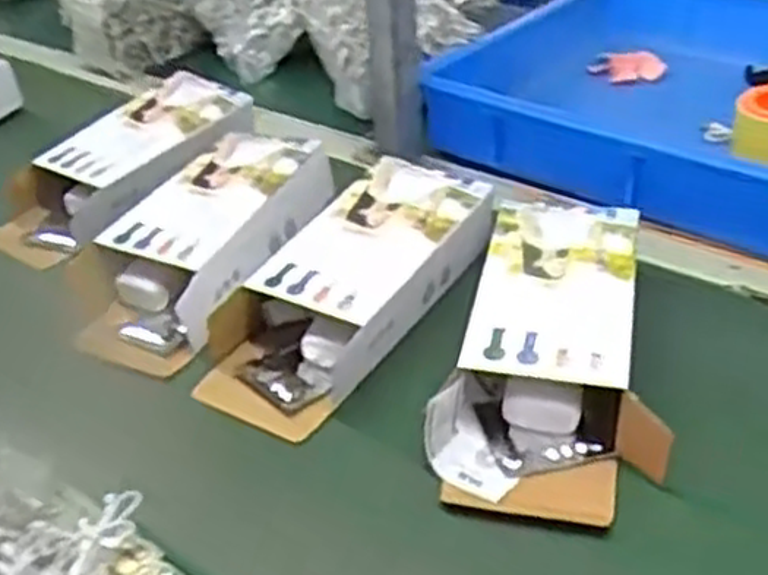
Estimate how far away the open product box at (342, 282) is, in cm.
68.8
